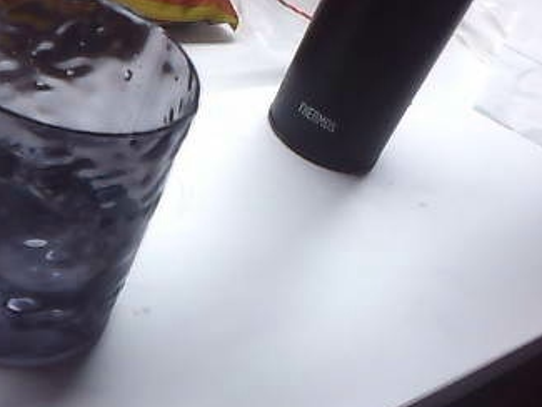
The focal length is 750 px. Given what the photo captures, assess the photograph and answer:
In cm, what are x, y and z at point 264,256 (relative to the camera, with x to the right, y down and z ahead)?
(-0.3, 2.2, 32.5)

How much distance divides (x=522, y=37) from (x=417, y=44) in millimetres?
297

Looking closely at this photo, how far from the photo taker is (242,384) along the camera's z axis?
0.880 feet

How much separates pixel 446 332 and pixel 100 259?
173 millimetres

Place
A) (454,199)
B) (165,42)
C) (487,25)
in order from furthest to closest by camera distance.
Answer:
(487,25)
(454,199)
(165,42)

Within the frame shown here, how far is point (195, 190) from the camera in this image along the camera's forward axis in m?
0.341

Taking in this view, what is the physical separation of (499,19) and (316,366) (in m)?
0.441

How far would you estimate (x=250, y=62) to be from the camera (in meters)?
0.456

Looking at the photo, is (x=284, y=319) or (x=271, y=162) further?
(x=271, y=162)

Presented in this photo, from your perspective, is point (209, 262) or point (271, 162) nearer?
point (209, 262)

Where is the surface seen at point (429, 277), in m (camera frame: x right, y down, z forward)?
(0.072, 0.034, 0.359)

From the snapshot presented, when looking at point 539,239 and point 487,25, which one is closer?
point 539,239

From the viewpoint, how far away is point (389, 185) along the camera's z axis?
40.7 cm

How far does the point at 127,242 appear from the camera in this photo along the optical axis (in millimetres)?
224

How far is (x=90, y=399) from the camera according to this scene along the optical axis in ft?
0.785

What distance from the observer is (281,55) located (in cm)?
47.6

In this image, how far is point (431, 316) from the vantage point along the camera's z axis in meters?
0.338

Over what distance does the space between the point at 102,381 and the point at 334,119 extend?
191 millimetres

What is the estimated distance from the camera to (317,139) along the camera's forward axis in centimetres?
39.0

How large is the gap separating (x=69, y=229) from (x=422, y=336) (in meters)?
0.178

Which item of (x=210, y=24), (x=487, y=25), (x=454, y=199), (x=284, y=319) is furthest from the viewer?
(x=487, y=25)

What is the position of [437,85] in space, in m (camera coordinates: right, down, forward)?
(0.111, -0.080, 0.526)

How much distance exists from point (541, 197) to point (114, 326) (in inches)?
11.46
